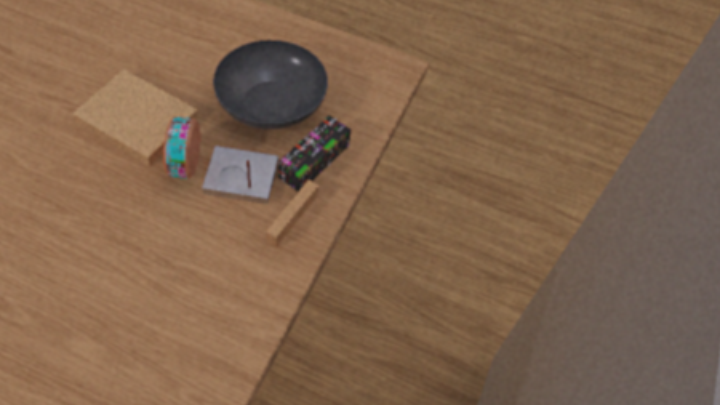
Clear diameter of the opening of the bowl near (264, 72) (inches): 7 inches
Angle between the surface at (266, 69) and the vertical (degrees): 59 degrees
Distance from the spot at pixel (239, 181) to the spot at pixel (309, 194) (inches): 4 inches
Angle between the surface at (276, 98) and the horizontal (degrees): 0 degrees
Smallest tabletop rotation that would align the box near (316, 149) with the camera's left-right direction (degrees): 53 degrees
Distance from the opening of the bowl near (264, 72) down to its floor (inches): 2 inches
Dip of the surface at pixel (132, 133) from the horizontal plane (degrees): 0 degrees
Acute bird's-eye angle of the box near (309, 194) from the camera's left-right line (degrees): 59 degrees
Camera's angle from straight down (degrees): 34 degrees
